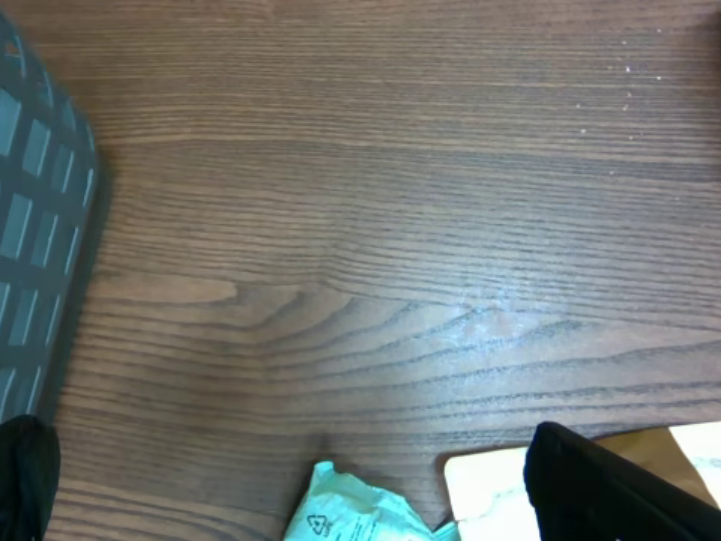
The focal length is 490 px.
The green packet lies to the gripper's right.
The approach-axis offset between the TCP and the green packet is 0.088 m.
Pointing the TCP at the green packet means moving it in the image down.
